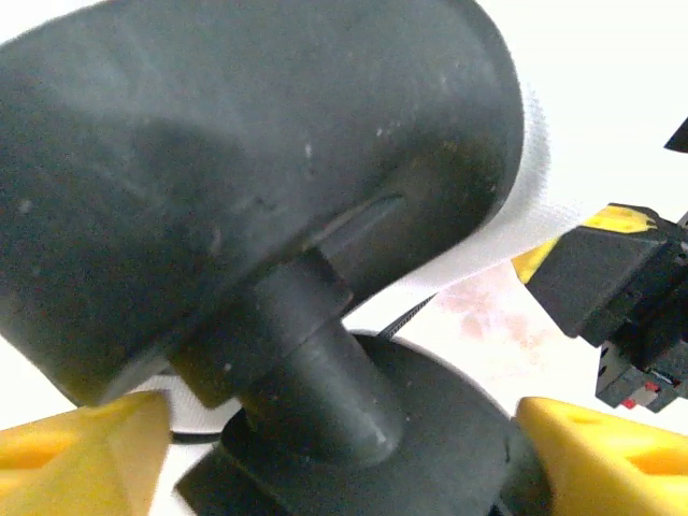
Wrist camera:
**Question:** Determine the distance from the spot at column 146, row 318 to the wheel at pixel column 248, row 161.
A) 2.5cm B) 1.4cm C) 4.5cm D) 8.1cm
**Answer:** A)

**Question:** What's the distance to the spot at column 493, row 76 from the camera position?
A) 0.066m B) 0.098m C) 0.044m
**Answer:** A)

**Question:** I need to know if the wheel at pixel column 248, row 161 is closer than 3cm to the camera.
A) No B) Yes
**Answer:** A)

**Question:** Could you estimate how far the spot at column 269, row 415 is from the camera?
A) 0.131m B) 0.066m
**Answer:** B)

